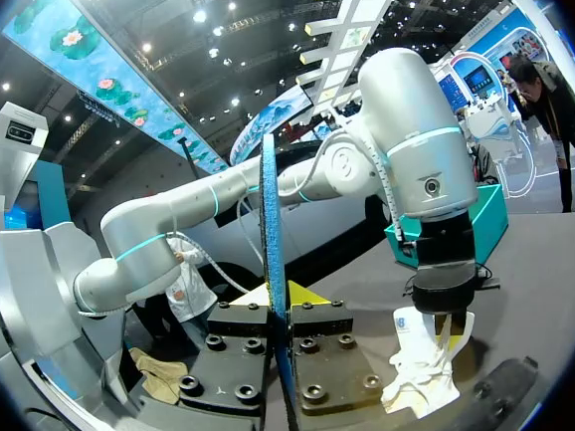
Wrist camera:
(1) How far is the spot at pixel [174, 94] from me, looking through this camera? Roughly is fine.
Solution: 4.45m
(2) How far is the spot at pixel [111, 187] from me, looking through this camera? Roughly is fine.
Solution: 5.33m
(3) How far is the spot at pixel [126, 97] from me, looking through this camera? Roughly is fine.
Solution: 3.48m
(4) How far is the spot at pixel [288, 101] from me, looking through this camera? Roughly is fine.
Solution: 6.38m
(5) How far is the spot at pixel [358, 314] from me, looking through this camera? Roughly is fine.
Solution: 0.58m
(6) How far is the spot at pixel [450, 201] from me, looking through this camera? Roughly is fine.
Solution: 0.15m
